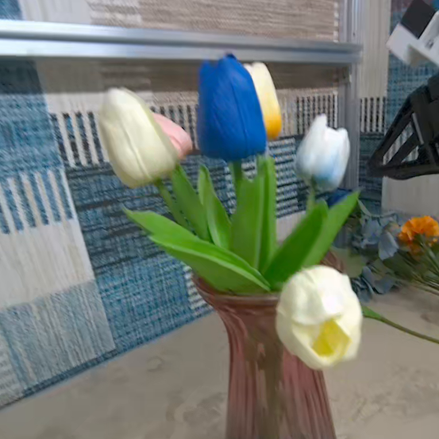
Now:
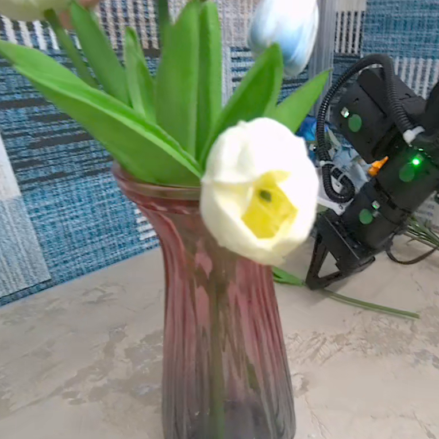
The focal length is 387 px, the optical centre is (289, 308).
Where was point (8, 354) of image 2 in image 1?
[85, 420]
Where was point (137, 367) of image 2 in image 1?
[195, 430]
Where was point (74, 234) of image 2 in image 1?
[136, 308]
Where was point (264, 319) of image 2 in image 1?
[314, 393]
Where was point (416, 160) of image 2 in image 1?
moved
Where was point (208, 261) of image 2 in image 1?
[268, 348]
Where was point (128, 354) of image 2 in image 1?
[186, 418]
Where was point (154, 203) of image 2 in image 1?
[227, 306]
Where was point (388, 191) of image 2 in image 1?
moved
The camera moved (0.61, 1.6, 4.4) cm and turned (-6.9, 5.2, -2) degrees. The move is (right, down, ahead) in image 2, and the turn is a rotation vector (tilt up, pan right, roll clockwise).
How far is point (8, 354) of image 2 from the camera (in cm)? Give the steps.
In image 1: (85, 420)
Lens distortion: small, but non-square pixels can throw off triangulation
Estimated depth ≈ 40.6 cm
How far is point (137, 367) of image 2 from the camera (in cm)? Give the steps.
In image 1: (195, 430)
Lens distortion: small, but non-square pixels can throw off triangulation
Estimated depth ≈ 39.6 cm
